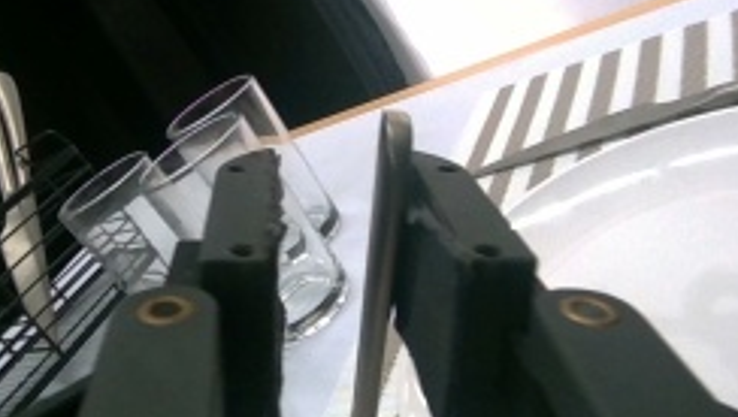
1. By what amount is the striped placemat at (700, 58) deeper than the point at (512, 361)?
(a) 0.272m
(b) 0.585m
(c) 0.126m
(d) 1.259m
a
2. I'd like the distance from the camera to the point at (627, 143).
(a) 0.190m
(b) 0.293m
b
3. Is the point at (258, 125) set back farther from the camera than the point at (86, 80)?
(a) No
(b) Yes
a
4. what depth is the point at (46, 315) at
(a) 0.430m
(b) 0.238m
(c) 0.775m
a
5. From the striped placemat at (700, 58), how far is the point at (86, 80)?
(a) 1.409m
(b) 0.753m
a
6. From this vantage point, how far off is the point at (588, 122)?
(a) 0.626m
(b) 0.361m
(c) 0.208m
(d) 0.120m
b
